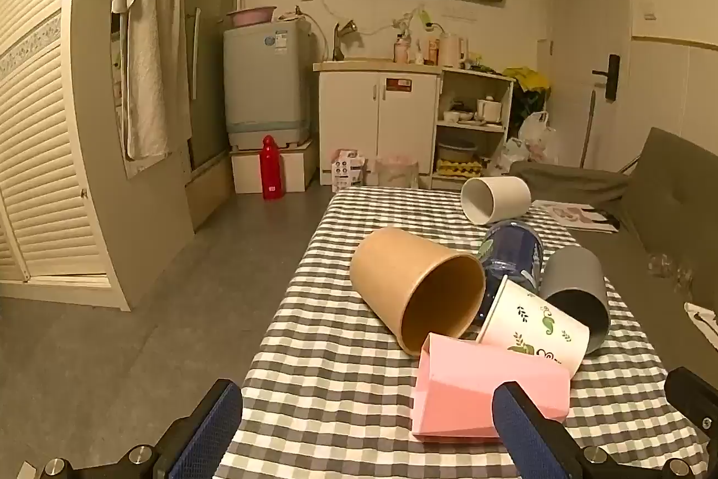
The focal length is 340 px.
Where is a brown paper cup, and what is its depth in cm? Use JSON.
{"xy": [412, 283], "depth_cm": 22.8}
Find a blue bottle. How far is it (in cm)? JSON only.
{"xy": [512, 250], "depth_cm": 29.0}
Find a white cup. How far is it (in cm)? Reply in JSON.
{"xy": [495, 197], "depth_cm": 44.9}
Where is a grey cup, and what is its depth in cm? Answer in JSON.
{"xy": [578, 286], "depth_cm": 24.0}
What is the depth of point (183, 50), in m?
1.065
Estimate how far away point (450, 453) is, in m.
0.197
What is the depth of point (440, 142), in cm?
204.7
